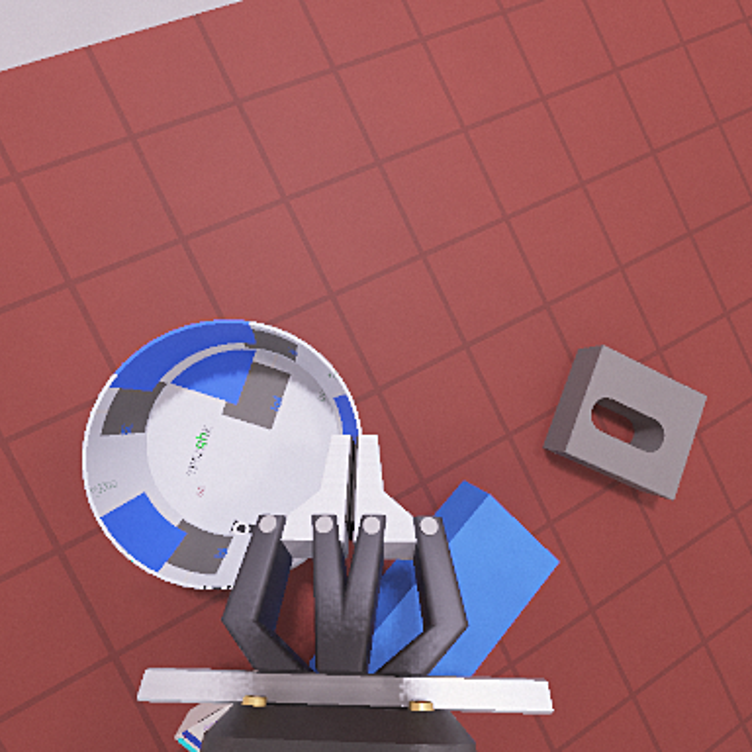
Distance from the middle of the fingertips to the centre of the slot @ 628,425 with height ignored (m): 0.139
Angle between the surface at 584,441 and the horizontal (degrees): 0
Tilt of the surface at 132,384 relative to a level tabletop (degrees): 83
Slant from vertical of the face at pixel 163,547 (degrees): 8
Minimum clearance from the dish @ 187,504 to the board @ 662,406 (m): 0.102
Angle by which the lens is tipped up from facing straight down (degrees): 11
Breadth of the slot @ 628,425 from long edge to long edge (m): 0.017
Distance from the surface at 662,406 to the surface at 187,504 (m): 0.229
